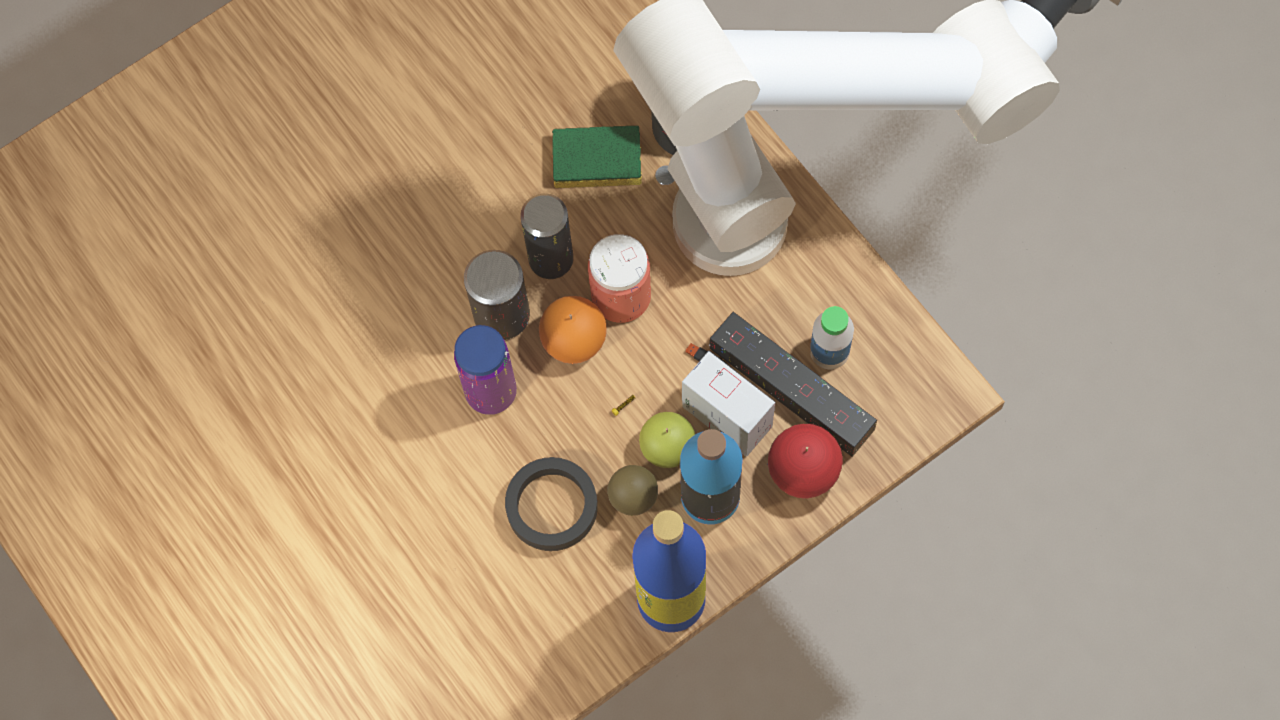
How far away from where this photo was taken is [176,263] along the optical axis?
8.524 ft

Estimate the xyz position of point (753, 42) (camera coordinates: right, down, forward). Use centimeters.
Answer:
(11.2, -31.2, 216.5)

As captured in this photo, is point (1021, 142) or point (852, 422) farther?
point (1021, 142)

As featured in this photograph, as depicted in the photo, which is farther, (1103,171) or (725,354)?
(1103,171)

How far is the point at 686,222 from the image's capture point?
8.406 feet

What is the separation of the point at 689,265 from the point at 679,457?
0.253 meters

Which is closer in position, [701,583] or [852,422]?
[701,583]

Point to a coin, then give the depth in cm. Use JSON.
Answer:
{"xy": [664, 176], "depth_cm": 261.9}

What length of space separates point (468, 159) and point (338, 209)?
166 mm

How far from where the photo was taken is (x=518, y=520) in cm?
245.5

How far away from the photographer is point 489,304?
2444 millimetres

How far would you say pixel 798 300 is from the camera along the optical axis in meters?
2.563

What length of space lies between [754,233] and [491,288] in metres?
0.307

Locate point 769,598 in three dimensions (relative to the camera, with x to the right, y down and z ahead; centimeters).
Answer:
(19.8, 36.5, 336.9)

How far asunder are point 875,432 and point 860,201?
114.3cm

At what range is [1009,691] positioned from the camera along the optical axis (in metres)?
3.311

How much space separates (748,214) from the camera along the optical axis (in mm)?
2439

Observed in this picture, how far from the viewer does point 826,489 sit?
7.998 ft
